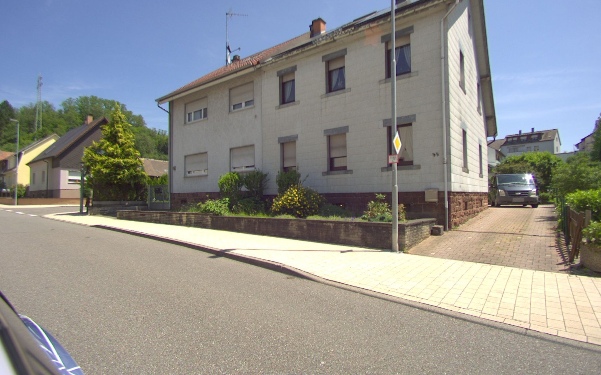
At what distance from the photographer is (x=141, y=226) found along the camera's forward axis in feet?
43.1

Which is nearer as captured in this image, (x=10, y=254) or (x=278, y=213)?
(x=10, y=254)

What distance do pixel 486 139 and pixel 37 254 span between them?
19285 millimetres

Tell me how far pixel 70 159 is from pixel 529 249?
136 feet

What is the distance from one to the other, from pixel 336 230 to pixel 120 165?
54.5 ft

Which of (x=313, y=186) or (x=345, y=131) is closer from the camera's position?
(x=345, y=131)

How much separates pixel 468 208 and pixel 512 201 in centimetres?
741

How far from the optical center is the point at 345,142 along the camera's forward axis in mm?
12272

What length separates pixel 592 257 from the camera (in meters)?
5.63

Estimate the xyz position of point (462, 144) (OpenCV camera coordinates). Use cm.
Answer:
(604, -149, 1129)

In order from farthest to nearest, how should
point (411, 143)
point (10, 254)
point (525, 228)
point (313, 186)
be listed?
1. point (313, 186)
2. point (411, 143)
3. point (525, 228)
4. point (10, 254)

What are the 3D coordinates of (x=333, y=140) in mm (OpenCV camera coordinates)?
(1512, -1820, 12594)

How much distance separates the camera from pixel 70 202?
101 ft

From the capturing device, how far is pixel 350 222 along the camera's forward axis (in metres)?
8.28

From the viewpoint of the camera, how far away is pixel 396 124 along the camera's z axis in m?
10.9

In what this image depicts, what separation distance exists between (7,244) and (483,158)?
63.1 feet

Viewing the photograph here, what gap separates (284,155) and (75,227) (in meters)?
9.89

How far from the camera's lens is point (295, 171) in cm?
1234

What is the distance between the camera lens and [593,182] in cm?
1128

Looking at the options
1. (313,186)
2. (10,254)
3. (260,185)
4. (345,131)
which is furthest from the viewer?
(260,185)

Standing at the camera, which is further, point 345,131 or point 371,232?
point 345,131

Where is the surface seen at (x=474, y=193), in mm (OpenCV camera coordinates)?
(7402, 303, 12948)

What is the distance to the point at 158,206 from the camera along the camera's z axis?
20.8 metres
